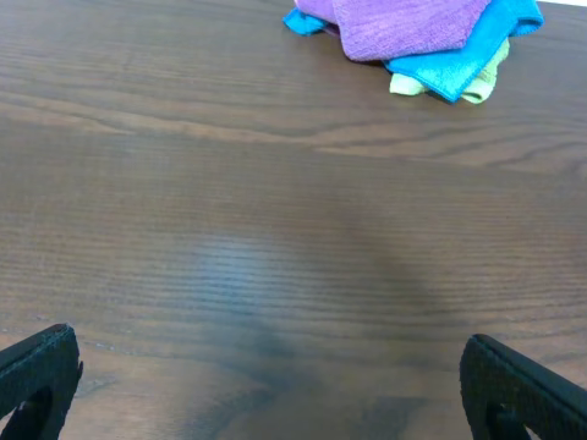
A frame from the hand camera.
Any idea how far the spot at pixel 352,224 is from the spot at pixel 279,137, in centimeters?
Roughly 9.5cm in a straight line.
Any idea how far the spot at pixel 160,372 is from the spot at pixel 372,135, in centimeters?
Roughly 24.0cm in a straight line.
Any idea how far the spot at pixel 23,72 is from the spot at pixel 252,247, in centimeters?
Roughly 25.8cm in a straight line.
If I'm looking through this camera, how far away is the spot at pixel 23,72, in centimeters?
That's 31.9cm.
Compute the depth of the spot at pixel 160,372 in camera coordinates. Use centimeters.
19.7cm or so.
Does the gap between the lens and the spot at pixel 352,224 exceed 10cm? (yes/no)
Yes
